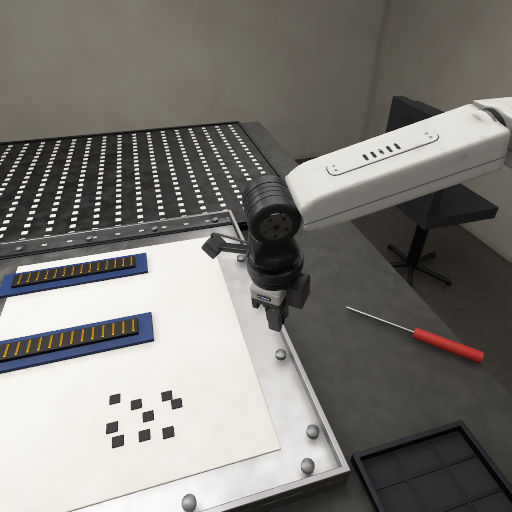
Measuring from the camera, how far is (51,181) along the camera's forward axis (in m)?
1.45

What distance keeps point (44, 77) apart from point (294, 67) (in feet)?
6.16

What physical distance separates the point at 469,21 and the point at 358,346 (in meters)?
2.44

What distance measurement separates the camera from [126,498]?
57.2cm

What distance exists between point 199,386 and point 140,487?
0.19 m

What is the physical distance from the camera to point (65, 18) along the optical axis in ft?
8.14

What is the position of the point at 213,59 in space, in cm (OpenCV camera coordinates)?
(-32.6, -150.6, 286.8)

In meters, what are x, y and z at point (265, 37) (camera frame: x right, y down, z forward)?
(0.073, -1.680, 2.878)

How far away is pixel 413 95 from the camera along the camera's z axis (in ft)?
9.42

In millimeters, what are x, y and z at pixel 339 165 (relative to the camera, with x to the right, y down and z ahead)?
(83, -90, 374)

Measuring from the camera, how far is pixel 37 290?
0.93 metres

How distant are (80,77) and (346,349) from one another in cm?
280.3

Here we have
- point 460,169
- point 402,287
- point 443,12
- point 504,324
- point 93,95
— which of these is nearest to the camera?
point 460,169

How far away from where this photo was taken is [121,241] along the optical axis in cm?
111.7

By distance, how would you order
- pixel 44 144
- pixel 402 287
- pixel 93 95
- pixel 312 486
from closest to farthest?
pixel 312 486
pixel 402 287
pixel 44 144
pixel 93 95

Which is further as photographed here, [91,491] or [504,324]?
[504,324]

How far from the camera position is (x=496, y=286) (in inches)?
83.53

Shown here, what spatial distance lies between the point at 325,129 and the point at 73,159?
8.058ft

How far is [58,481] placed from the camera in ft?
1.93

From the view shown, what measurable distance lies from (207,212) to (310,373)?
2.227 ft

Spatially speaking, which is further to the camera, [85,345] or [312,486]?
[85,345]

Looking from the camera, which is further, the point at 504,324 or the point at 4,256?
the point at 504,324

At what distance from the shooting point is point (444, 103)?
258.8 cm
